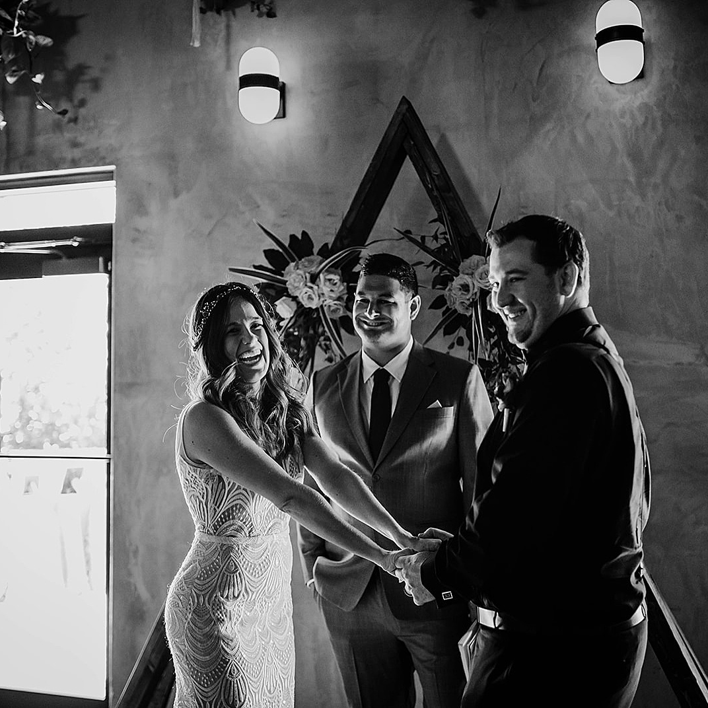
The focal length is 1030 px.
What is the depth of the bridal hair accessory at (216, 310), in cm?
229.0
